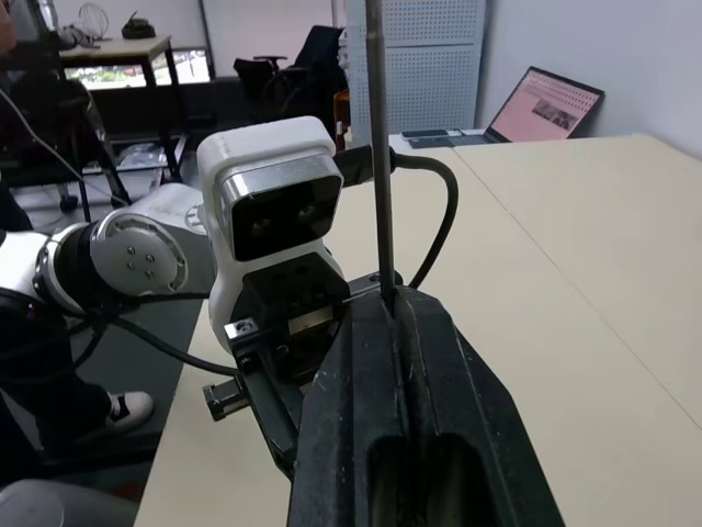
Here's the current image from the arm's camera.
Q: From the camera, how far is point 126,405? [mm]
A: 1041
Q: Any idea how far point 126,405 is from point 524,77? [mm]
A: 1299
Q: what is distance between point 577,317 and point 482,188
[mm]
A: 286
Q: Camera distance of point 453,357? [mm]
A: 69
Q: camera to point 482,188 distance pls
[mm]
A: 637
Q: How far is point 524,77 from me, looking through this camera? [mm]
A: 1098
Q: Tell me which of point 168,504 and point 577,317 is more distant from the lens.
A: point 577,317
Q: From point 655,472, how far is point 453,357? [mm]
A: 306
